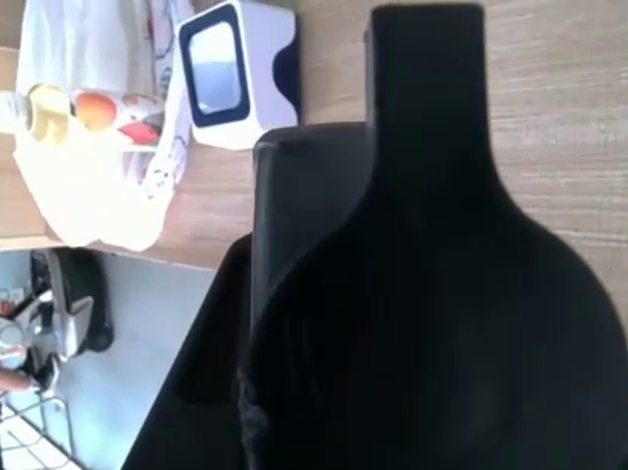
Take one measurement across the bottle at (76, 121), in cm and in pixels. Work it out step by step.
Actual size ≈ 5.4 cm
Opposite edges: (74, 141), (80, 89)
Apparent size = √((80 − 74)² + (141 − 89)²) = 52 px
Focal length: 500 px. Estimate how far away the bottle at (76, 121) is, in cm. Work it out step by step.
Depth = focal length × actual size ÷ apparent size = 500 × 5.4 ÷ 52 = 51.9 cm
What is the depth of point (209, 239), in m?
0.58
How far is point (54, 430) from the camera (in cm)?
315.9
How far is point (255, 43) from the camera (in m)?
0.41
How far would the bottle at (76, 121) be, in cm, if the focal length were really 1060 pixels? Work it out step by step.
Depth = focal length × actual size ÷ apparent size = 1060 × 5.4 ÷ 52 = 110.1 cm
